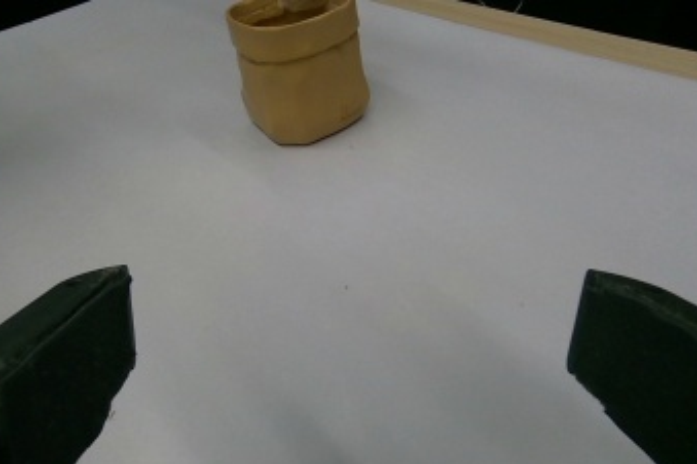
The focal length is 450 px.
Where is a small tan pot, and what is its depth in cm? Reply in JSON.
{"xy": [299, 48], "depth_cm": 24.7}
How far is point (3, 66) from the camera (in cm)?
44.7
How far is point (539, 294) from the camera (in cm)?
19.8
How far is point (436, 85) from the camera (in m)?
0.329
